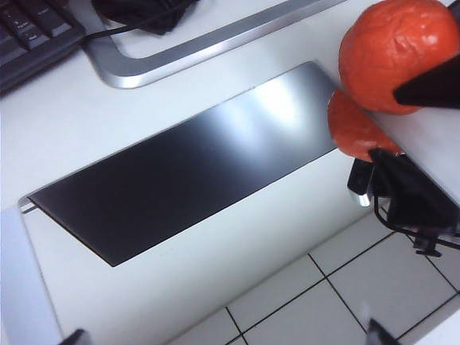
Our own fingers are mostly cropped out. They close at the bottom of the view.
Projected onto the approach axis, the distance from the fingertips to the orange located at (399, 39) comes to 6.4 in.
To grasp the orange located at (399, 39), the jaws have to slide right.
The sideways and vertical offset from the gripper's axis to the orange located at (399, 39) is 3.4 in right and 2.2 in up.
